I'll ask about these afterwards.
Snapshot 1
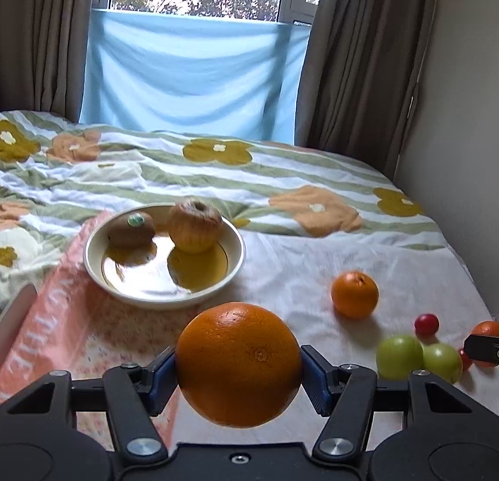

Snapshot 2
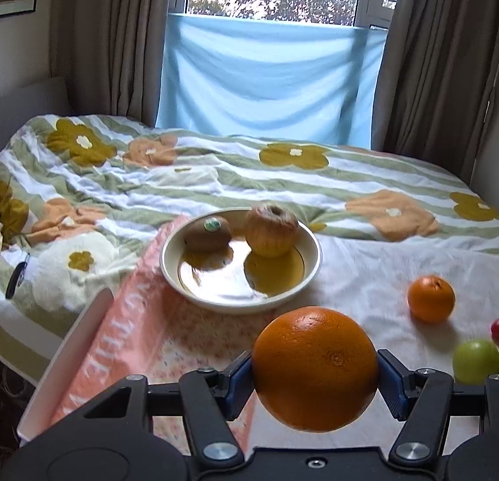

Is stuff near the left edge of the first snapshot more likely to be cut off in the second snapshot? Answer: no
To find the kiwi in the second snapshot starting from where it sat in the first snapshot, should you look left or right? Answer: right
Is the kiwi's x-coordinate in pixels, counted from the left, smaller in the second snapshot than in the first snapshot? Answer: no
